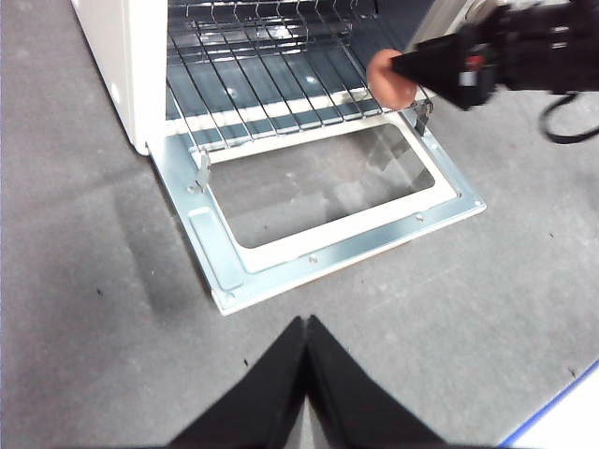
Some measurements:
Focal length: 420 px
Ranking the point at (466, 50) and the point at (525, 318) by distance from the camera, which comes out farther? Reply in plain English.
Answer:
It's the point at (525, 318).
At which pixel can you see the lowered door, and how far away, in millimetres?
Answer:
(243, 270), 325 millimeters
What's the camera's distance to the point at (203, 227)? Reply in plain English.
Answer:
Roughly 337 millimeters from the viewpoint.
